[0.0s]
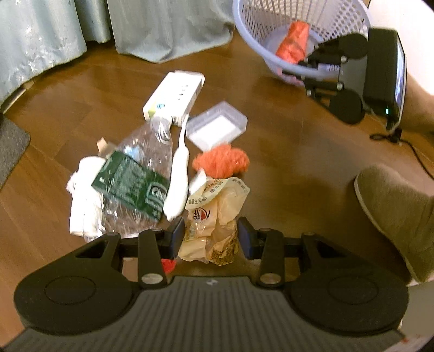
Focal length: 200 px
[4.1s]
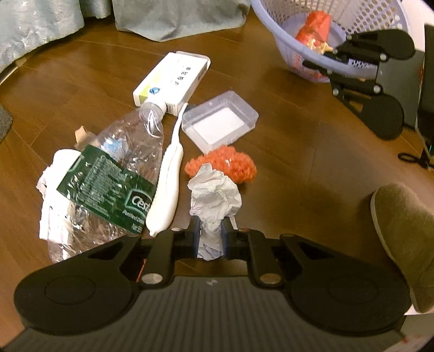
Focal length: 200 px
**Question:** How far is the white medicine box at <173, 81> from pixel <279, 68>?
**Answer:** 0.209 m

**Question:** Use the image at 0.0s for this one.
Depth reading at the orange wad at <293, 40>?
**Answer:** 0.319 m

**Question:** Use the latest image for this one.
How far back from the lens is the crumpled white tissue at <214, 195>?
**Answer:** 0.149 m

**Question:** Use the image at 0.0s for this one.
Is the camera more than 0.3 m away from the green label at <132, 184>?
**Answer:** No

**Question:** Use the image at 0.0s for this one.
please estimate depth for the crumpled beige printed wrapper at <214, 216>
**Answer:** 0.147 m

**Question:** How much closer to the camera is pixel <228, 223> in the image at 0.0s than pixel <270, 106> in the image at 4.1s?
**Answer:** 0.137 m

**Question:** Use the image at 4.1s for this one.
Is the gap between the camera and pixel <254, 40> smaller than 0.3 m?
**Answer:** No

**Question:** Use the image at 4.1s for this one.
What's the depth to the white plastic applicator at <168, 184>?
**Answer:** 0.204 m

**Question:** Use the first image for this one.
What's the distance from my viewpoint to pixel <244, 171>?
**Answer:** 0.263 m

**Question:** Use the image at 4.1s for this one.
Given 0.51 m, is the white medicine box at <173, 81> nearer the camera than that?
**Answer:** Yes

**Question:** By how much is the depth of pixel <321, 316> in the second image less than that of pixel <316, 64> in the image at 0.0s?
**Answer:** 0.191 m

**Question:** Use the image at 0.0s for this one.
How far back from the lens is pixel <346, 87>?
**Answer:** 0.186 m

